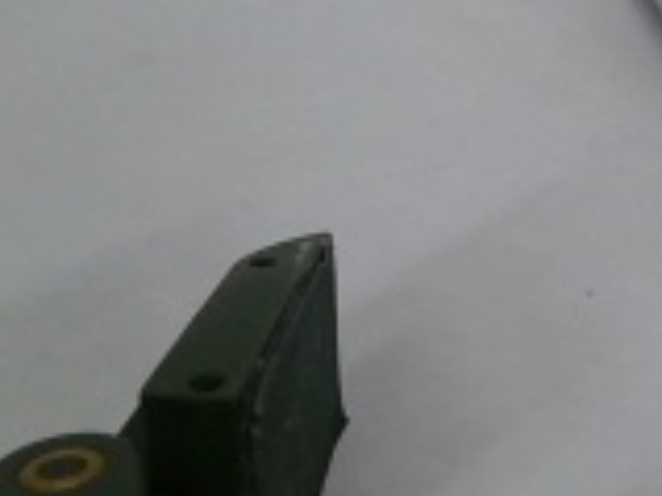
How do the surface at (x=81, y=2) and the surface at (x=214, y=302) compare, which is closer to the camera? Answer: The surface at (x=214, y=302).
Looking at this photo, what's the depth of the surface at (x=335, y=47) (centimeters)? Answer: 16 cm.
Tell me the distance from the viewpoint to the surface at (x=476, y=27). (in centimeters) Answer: 17 cm.
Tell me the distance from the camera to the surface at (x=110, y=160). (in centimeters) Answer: 15 cm.
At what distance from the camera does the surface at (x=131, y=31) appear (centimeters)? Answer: 16 cm.
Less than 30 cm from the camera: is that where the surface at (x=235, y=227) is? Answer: Yes.
